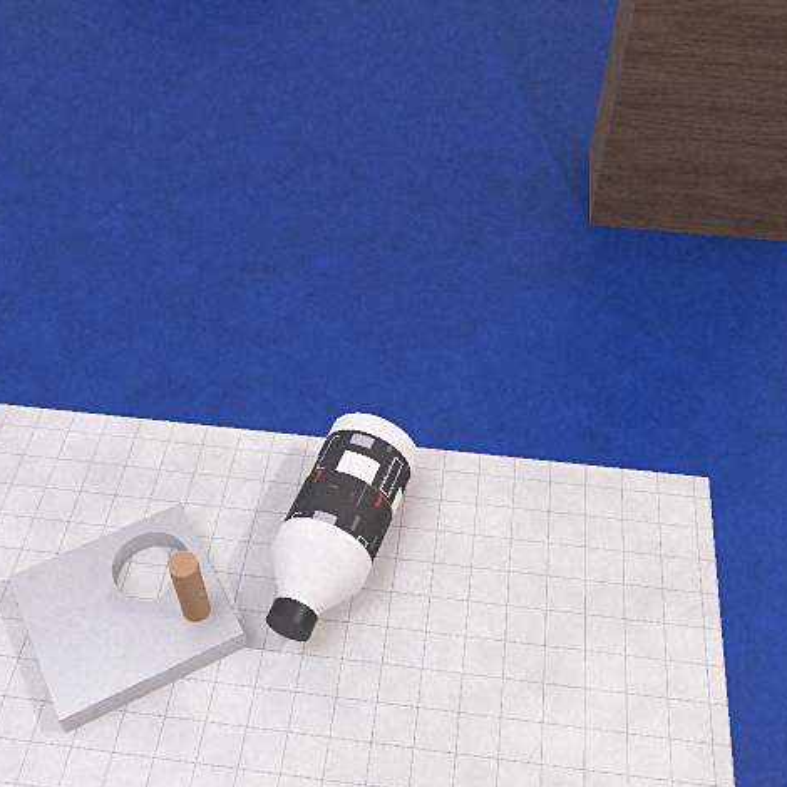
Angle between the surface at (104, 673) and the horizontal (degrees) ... 0
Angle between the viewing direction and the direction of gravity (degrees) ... 39
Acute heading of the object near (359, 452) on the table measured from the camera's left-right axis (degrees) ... 70
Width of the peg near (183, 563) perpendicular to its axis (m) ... 0.02
